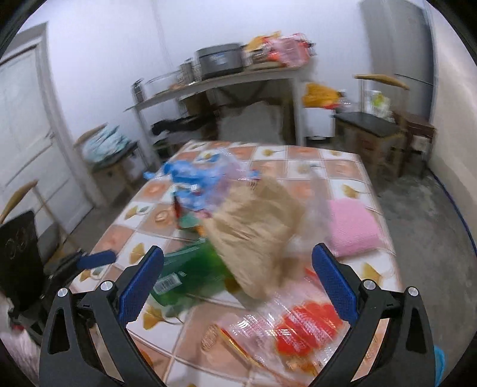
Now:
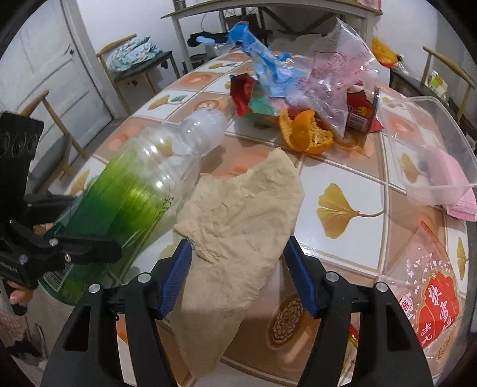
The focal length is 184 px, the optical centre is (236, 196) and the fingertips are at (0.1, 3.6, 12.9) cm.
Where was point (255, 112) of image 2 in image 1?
[182, 227]
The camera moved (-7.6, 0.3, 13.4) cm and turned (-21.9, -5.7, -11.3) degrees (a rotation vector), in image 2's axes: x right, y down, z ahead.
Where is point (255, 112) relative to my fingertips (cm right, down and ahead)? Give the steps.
Same point in image 1: (182, 227)
Lens distortion: too large to triangulate
Estimated depth ~ 16.6 cm
Right of the camera ~ 1.9 cm
Down from the camera ~ -8.2 cm
Offset = (right, down, depth) - fingertips = (1.9, -8.2, 16.6) - (0.1, 3.6, 12.9) = (1.8, -11.8, 3.7) cm
Is that point where the fingertips would close? no
